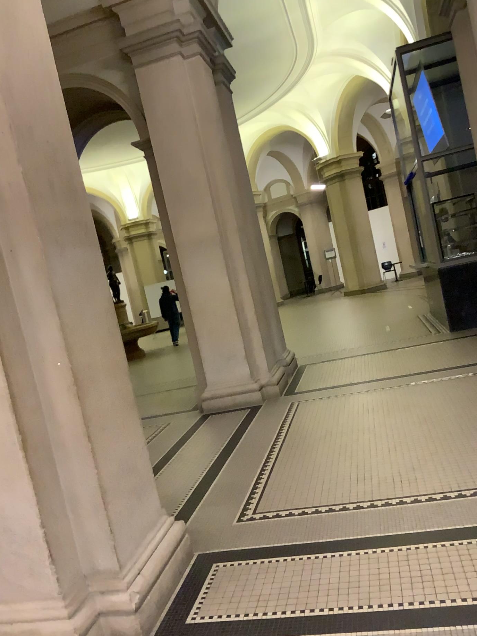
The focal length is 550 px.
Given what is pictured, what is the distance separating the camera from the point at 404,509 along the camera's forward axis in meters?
2.97

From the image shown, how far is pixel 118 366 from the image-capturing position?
9.16 ft

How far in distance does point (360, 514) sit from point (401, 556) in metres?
0.50

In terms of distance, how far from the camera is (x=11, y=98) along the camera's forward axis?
2.39 m

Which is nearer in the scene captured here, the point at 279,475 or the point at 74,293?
the point at 74,293

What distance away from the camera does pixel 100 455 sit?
8.13 ft

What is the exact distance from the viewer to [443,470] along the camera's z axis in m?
3.35

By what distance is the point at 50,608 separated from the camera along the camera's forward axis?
2.31 m

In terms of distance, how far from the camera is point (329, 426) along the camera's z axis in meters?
4.74

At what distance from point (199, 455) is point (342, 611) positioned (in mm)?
2596

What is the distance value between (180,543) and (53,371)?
1.23 metres

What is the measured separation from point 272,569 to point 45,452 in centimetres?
121

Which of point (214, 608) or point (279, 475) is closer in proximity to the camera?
point (214, 608)

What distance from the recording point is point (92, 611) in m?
2.32

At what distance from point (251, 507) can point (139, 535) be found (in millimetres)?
1054

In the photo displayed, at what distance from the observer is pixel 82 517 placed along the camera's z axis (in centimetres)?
243

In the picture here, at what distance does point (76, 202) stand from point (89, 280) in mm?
379

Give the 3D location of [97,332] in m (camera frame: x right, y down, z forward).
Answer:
(-0.67, 0.07, 2.65)

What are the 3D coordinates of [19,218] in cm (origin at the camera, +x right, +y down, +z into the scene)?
(-92, -42, 233)

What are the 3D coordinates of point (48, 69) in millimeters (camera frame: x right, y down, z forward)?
(-915, -1192, 2651)
